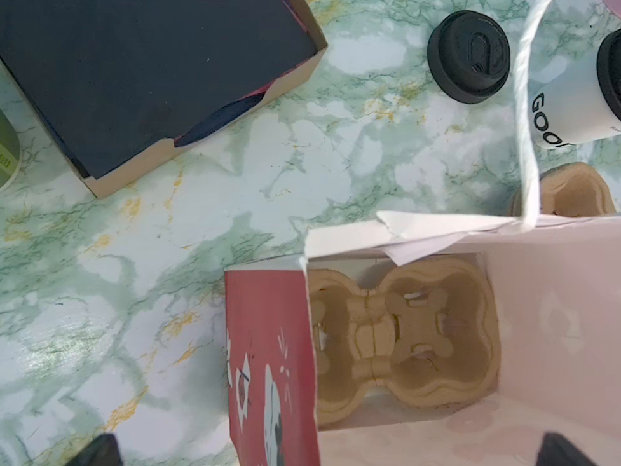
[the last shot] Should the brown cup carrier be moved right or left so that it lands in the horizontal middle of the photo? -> left
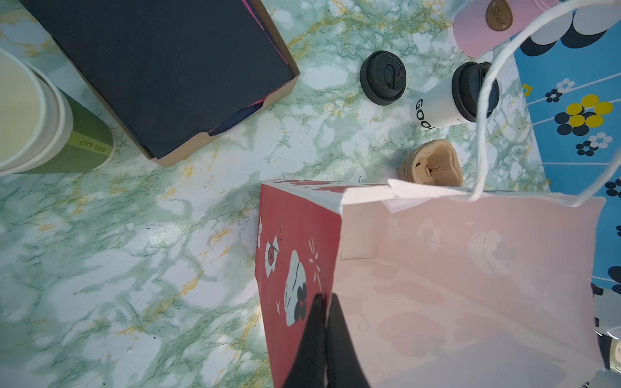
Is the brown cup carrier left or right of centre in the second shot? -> right
